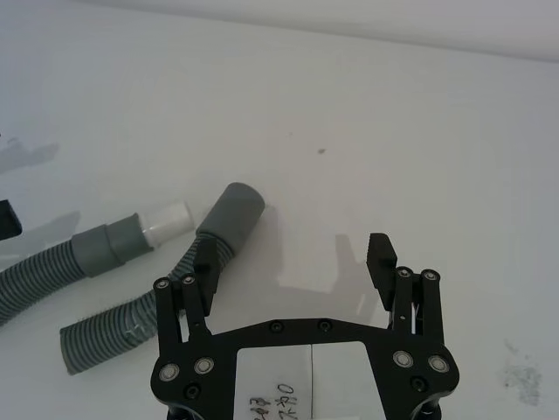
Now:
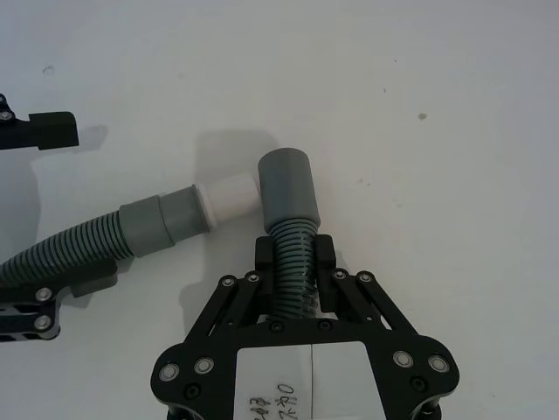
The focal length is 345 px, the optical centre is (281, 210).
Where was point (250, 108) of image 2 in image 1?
[181, 149]
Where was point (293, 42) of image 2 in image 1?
[218, 97]
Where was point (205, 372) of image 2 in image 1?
on the gripper
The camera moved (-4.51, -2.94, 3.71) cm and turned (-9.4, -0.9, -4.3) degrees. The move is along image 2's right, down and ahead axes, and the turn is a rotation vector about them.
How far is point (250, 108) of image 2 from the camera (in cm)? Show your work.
Match in image 1: (181, 149)
Lens distortion: small
With the camera's turn undone = (181, 149) rotated by (9.4, 0.9, 4.3) degrees = (190, 81)
Parallax in x = 190 − 250 = -60 px
Pixels from centre = 190 − 281 = -91 px
Depth = (focal length × move right − pixels from centre × move ahead) / parallax = (345 × (-4.51) − (-91) × 3.71) / (-60) = (-1555.95 − (-337.61)) / (-60) = -1218.34 / (-60) = 20.3 cm
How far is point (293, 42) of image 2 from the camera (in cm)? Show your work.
Match in image 1: (218, 97)
Lens distortion: small
With the camera's turn undone = (218, 97) rotated by (9.4, 0.9, 4.3) degrees = (231, 26)
Parallax in x = 231 − 293 = -62 px
Pixels from centre = 231 − 281 = -50 px
Depth = (focal length × move right − pixels from centre × move ahead) / parallax = (345 × (-4.51) − (-50) × 3.71) / (-62) = (-1555.95 − (-185.5)) / (-62) = -1370.45 / (-62) = 22.1 cm
